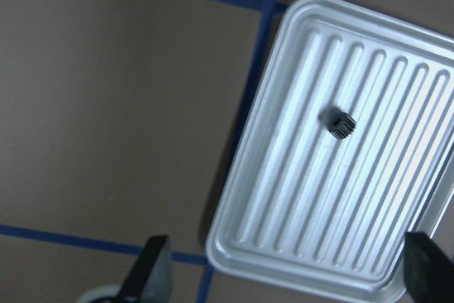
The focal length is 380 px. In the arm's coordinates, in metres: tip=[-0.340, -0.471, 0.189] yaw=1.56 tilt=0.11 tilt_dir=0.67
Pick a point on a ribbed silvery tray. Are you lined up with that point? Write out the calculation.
Ribbed silvery tray: pixel (264, 179)
Going straight down, the gripper lands at: (256, 132)
Gap right in the picture ≈ 0.006 m
Gap up in the picture ≈ -0.045 m
Picture right, in the arm's axes = (cos(yaw), sin(yaw)) = (cos(1.56), sin(1.56)) = (0.011, 1.000)
Picture up, in the arm's axes = (-sin(yaw), cos(yaw)) = (-1.000, 0.011)
Move = gap right · picture right + gap up · picture up = 0.006 · (0.011, 1.000) + (-0.045) · (-1.000, 0.011) = (0.045, 0.006) m
New position = tip + move = (-0.340, -0.471) + (0.045, 0.006) = (-0.295, -0.465) m
Distance to move = √(0.045² + 0.006²) = 0.045 m
Lined up (within 0.02 m)? 0.045 ≥ 0.02, so no
